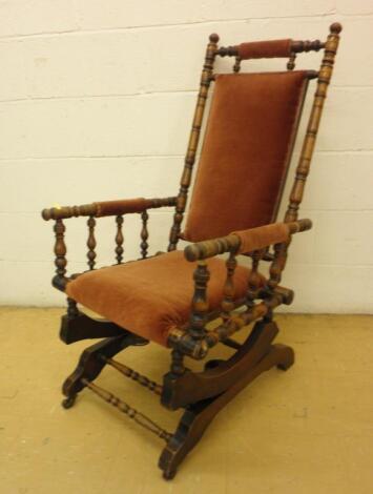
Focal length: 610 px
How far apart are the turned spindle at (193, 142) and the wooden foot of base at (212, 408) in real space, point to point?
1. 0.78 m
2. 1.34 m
1. 0.78 m
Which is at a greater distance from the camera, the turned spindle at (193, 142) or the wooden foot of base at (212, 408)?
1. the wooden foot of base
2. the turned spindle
2. the turned spindle
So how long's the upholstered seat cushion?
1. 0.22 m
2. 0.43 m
2. 0.43 m
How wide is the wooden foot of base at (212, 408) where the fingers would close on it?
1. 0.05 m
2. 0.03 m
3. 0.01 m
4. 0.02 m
1. 0.05 m
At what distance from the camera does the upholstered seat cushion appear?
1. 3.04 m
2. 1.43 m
2. 1.43 m
